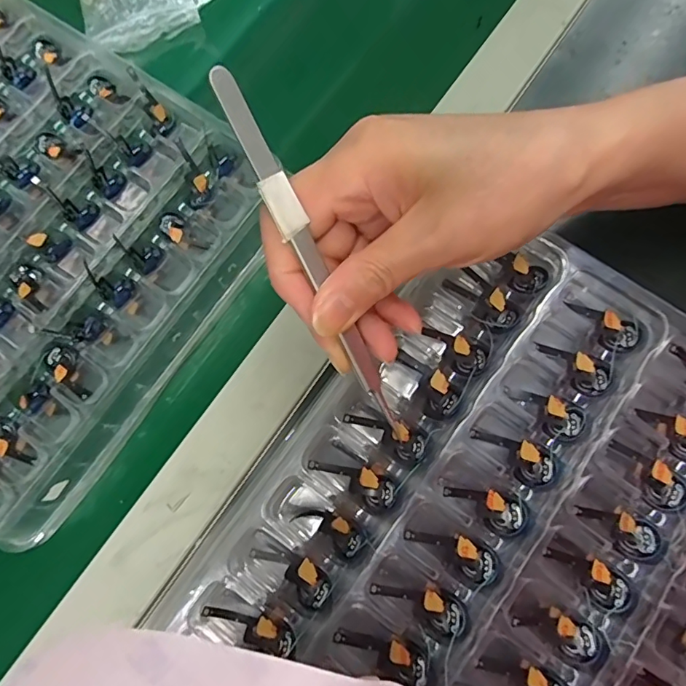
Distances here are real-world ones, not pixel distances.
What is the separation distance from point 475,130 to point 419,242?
42mm

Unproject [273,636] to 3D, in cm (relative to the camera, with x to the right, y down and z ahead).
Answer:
(-2.8, 11.9, 19.9)

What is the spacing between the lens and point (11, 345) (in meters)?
0.274

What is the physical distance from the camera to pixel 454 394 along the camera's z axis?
220 millimetres

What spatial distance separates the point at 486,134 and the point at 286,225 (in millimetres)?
75

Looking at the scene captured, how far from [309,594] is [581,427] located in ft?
0.447

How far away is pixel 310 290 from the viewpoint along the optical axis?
0.598ft

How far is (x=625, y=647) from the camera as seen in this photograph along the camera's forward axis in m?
0.193

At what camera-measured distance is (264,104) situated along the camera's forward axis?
76.8cm

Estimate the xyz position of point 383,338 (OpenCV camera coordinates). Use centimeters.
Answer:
(1.6, -0.2, 19.9)

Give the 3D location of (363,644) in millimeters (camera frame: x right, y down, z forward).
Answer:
(8, 119, 195)

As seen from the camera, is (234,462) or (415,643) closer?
(415,643)

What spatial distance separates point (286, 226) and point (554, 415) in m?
0.142

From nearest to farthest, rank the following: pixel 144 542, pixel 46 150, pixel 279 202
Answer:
pixel 279 202 → pixel 144 542 → pixel 46 150

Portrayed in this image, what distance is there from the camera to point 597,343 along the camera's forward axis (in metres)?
0.227

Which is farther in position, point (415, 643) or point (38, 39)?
point (38, 39)

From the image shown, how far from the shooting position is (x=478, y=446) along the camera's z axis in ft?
0.692

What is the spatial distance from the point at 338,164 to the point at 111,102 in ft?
0.721

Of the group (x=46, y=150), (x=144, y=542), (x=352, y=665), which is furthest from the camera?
(x=46, y=150)

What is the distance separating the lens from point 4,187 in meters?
0.293

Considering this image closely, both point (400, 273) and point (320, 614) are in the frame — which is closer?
point (400, 273)

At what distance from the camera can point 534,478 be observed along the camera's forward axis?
8.38 inches

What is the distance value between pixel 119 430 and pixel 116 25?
0.275m
